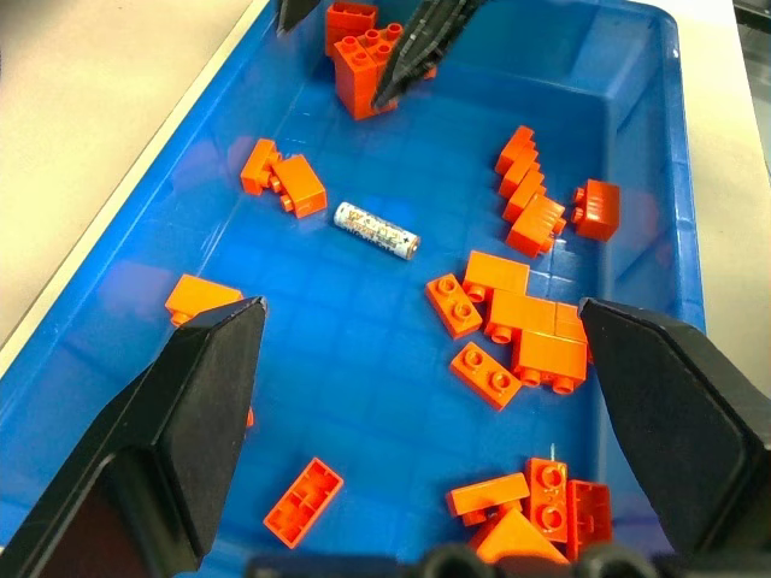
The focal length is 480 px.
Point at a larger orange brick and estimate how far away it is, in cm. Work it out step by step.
Location: (547, 476)
Opposite edges: (525, 500), (566, 500)
Size in pixels = 566 − 525 = 41 px
Actual size ≈ 1.6 cm
Depth = focal length × actual size / size in pixels = 480 × 1.6 / 41 = 18.7 cm
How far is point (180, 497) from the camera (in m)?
0.06
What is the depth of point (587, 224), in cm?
24.3
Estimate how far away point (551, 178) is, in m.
0.27
